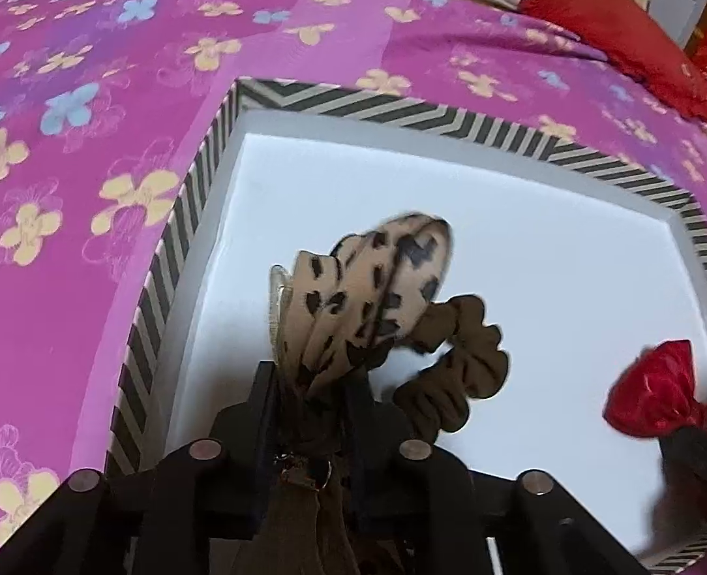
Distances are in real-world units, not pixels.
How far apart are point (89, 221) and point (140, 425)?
0.369ft

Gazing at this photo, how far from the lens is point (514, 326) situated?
17.1 cm

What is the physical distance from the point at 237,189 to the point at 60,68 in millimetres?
226

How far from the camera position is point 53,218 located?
0.512 ft

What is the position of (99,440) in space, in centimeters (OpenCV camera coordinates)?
(-9.0, 5.7, 11.6)

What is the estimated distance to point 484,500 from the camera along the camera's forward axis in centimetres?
6.8

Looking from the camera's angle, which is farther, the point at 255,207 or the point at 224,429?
the point at 255,207

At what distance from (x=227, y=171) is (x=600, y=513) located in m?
0.233

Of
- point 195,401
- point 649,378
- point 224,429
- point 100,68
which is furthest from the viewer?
point 100,68

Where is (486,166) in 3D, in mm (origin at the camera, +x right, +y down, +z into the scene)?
(79, -69, 218)

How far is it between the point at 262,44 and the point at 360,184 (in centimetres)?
14.3

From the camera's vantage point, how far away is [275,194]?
0.601 feet

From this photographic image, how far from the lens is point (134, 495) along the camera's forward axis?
63mm

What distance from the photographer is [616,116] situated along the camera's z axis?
33.7cm

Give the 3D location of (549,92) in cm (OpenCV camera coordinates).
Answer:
(19.2, -18.1, 31.8)

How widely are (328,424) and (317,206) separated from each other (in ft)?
0.353

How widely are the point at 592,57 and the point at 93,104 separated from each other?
1.959 ft

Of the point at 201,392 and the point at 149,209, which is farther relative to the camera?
the point at 149,209

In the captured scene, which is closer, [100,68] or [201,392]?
[201,392]

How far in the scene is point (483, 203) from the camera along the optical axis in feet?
0.677

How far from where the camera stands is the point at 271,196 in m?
0.182

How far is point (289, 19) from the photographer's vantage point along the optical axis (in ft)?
0.987

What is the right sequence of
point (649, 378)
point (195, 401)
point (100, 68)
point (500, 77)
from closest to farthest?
point (195, 401)
point (649, 378)
point (100, 68)
point (500, 77)
